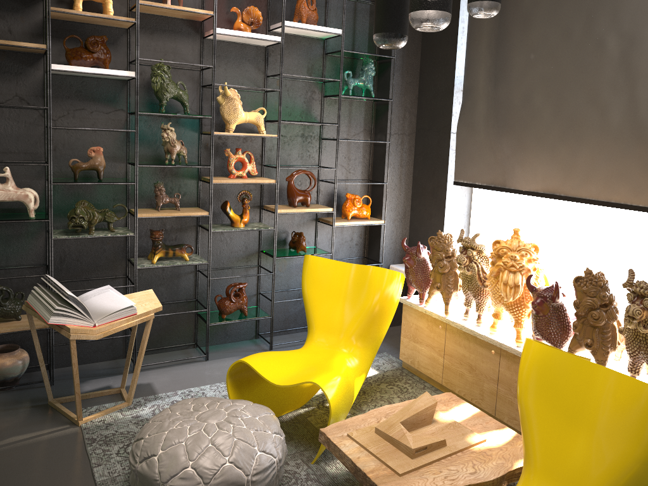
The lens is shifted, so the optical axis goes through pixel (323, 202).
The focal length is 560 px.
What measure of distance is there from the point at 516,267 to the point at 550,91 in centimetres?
128

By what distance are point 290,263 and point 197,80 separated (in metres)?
1.60

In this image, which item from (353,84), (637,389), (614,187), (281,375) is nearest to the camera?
(637,389)

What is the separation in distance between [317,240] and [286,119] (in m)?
1.03

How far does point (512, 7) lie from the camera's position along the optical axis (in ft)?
12.5

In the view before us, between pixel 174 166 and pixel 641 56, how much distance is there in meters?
2.86

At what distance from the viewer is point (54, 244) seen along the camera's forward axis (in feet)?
12.0

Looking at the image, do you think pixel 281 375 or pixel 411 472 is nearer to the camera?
pixel 411 472

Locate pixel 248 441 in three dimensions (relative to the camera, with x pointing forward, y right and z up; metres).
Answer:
(2.35, -0.32, -1.00)

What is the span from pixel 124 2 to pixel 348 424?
2.95 m

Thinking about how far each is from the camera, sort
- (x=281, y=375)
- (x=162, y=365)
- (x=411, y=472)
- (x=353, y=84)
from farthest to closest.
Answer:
(x=353, y=84)
(x=162, y=365)
(x=281, y=375)
(x=411, y=472)

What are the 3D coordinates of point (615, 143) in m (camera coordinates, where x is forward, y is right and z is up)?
(3.21, 1.67, 0.33)

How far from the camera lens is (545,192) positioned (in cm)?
365

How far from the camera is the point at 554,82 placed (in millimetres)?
3557

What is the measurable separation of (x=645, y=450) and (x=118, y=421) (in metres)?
2.57

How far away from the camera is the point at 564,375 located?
2.05 metres

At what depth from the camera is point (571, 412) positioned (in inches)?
79.2

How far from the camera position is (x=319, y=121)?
4508mm

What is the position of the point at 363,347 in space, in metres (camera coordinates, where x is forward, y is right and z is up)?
(3.28, 0.23, -0.85)

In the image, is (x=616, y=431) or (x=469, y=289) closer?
(x=616, y=431)

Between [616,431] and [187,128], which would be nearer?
[616,431]

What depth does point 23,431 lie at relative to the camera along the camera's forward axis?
9.78 ft

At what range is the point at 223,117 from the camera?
394 cm
